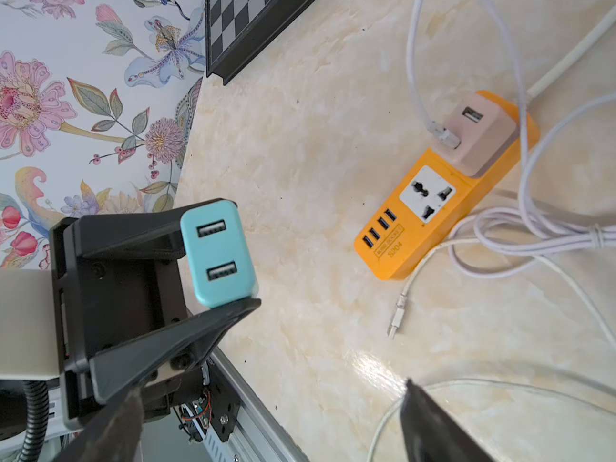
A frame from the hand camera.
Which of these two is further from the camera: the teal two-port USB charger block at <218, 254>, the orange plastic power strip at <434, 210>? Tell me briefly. The orange plastic power strip is farther.
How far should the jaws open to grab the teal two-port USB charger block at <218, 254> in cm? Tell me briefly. 2.4 centimetres wide.
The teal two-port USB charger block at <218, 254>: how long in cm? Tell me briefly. I make the teal two-port USB charger block at <218, 254> about 3.9 centimetres.
